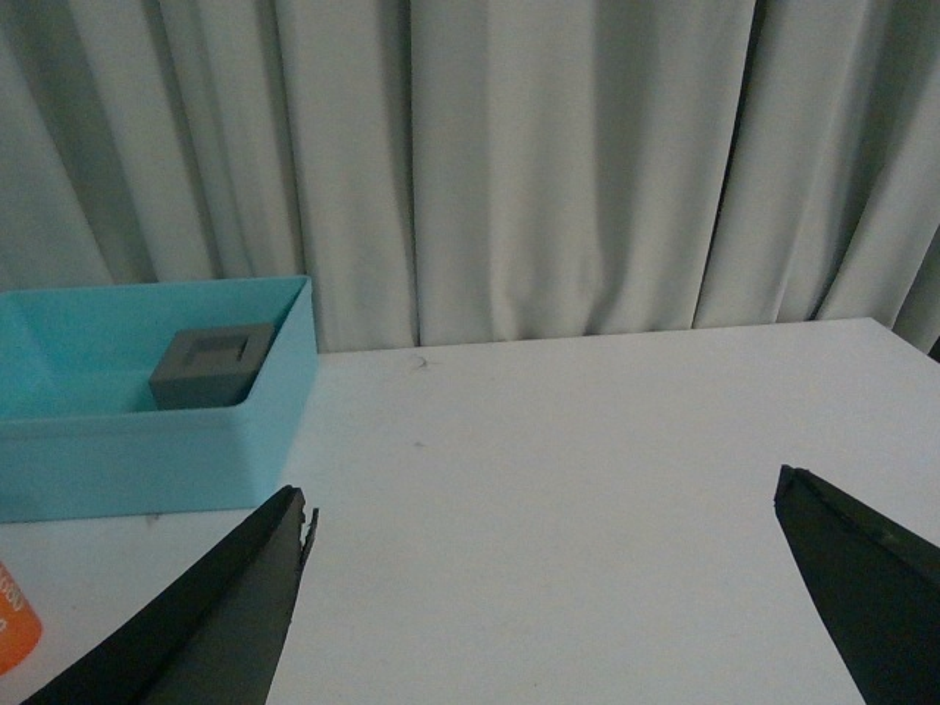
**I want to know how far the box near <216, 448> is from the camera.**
Approx. 42.2 cm.

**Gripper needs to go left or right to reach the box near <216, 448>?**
Left.

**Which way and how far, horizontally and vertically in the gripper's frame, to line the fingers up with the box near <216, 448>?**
Left 19.3 cm / down 19.7 cm.

